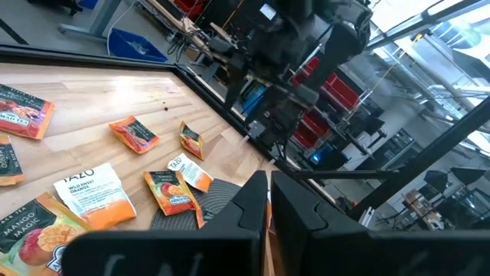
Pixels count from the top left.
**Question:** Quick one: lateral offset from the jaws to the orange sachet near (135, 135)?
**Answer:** Left 19.2 cm.

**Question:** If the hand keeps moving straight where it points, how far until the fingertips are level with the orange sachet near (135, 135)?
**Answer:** Approx. 28.1 cm.

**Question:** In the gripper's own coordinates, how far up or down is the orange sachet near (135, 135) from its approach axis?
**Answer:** Down 7.3 cm.

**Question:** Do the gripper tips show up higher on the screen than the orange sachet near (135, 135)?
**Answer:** No.

